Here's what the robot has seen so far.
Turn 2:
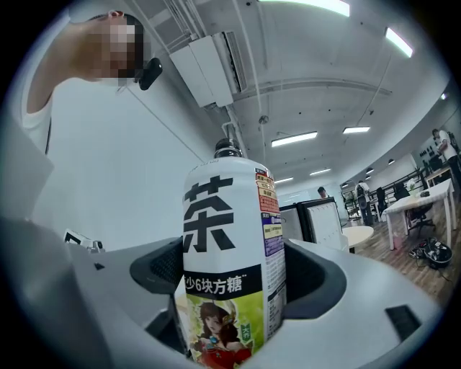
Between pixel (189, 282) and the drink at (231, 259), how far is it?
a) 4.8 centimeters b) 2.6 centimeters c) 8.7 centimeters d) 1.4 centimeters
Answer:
a) 4.8 centimeters
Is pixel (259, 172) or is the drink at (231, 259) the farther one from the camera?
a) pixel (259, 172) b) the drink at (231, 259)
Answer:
a) pixel (259, 172)
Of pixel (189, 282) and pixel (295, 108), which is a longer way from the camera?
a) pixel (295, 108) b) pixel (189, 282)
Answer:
a) pixel (295, 108)
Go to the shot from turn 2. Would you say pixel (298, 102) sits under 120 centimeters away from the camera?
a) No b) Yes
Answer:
a) No
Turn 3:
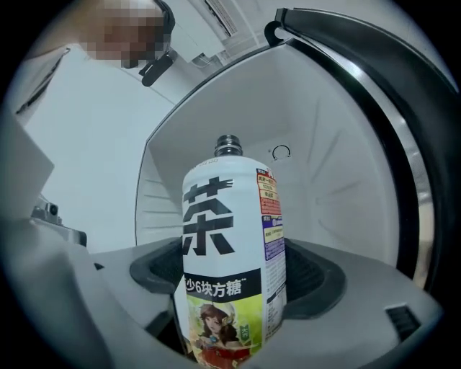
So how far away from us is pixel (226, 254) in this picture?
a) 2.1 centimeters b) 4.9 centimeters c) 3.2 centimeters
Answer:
b) 4.9 centimeters
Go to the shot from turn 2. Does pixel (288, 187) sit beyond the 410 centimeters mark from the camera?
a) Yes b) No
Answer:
a) Yes
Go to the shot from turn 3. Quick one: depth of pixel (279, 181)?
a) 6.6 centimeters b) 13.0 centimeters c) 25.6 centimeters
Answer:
c) 25.6 centimeters
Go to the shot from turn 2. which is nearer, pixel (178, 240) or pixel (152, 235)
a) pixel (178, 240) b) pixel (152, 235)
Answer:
a) pixel (178, 240)
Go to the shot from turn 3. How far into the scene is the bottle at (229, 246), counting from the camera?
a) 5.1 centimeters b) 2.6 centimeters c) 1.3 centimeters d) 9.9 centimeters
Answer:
a) 5.1 centimeters
